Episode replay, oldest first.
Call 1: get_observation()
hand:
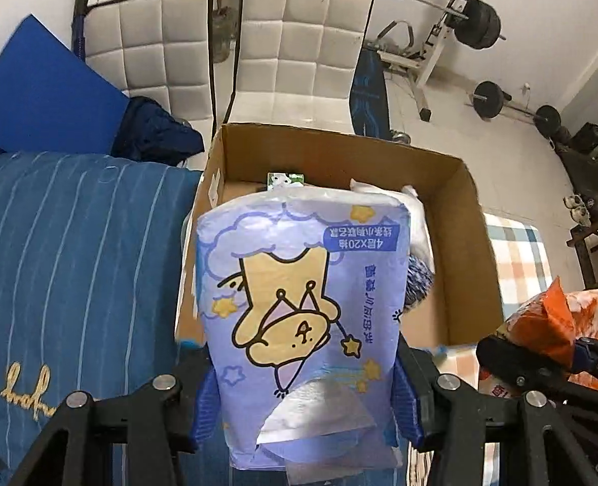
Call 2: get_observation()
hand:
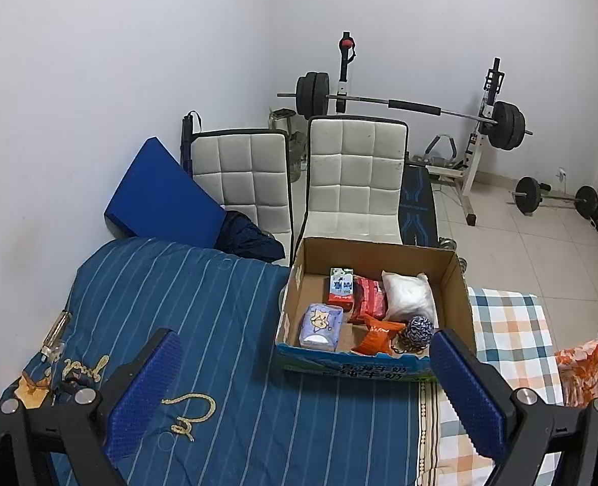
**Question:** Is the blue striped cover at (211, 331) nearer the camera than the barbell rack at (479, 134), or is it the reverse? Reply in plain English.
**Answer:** It's the blue striped cover.

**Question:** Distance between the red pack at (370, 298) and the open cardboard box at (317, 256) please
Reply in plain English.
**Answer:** Looks like 14.0 centimeters.

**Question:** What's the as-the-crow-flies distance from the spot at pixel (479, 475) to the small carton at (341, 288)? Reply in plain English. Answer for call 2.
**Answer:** Close to 45.5 centimeters.

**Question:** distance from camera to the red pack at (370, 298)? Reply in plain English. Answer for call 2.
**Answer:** Roughly 58.9 centimeters from the viewpoint.

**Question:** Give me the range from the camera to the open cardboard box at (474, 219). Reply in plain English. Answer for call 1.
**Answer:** 34.1 centimeters from the camera.

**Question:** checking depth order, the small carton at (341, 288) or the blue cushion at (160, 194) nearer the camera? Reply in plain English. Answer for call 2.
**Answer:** Looks like the small carton.

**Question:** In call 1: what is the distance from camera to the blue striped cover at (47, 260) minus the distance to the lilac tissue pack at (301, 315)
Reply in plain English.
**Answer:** I'd say 22.5 centimeters.

